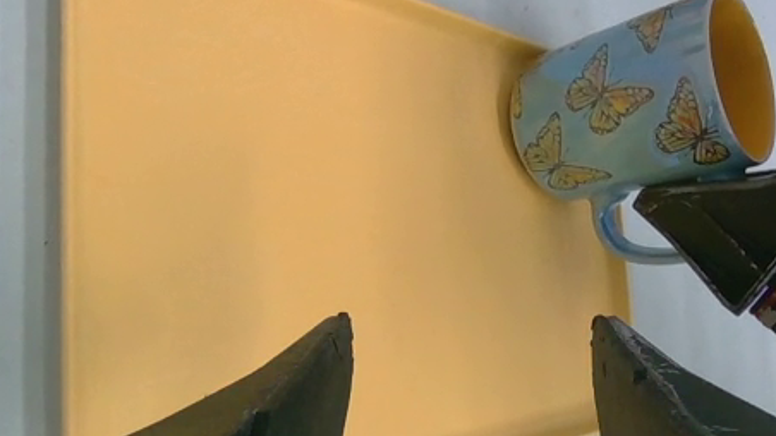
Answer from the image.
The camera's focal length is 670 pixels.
Tell me: right or left, which direction moves the gripper away from the butterfly-patterned mug?
1: right
2: left
2

Would a 2.9 inches advance of the gripper push its fingertips past the spot where they're even with the yellow tray at column 291, row 157?
1: Yes
2: No
2

in this photo, which way does the yellow tray at column 291, row 157 have to slide to end up at the butterfly-patterned mug: right or left?
1: left
2: right
2

